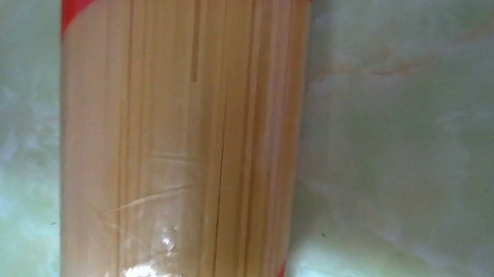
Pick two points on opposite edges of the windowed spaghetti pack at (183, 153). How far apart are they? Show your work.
Actual size: about 8.1 cm
Edges: (61, 151), (295, 155)
Apparent size = sqrt((295 - 61)^2 + (155 - 151)^2) = 234 px
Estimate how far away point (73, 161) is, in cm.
12.9
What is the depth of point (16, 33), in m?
0.16
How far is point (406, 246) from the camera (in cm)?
11.8
